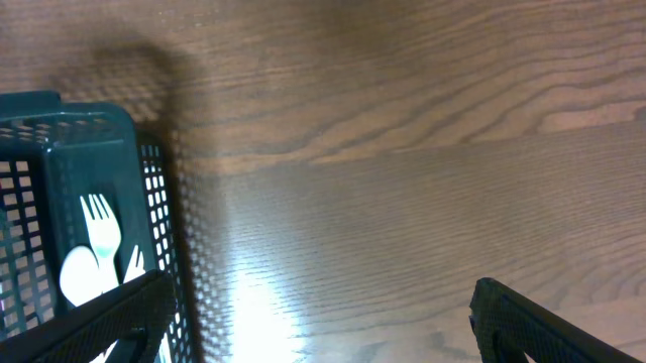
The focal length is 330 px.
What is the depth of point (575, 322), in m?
0.330
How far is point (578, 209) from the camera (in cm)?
32.1
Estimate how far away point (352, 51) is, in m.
0.295
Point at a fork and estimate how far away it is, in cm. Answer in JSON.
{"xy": [104, 232], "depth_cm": 27.9}
